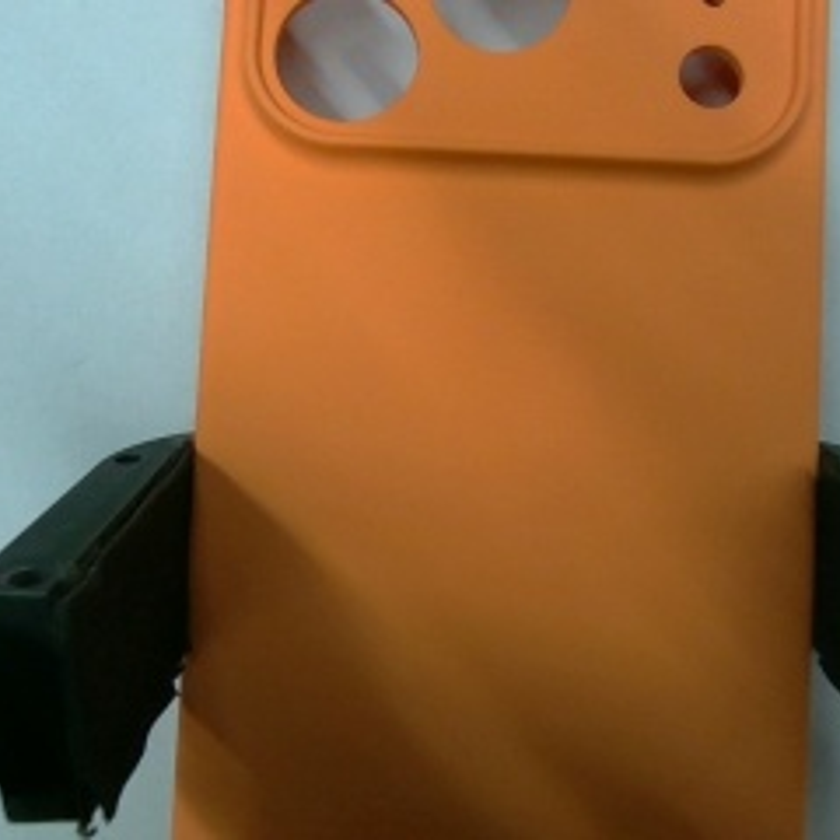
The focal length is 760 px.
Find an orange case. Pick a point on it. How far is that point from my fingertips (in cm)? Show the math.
Where the fingertips would meet: pixel (480, 478), depth ≈ 11.2 cm
Orange case: pixel (516, 316), depth ≈ 8.2 cm
Forward = object depth - fingertip depth = 8.2 - 11.2 = -3.0 cm
Right of the fingertips ≈ 0.1 cm
Down from the fingertips ≈ -2.0 cm
Distance = √(forward² + right² + down²) = √((-3.0)² + 0.1² + (-2.0)²) = 3.6 cm
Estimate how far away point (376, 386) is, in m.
0.082
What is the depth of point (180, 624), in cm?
7.8
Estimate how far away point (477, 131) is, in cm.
8.1
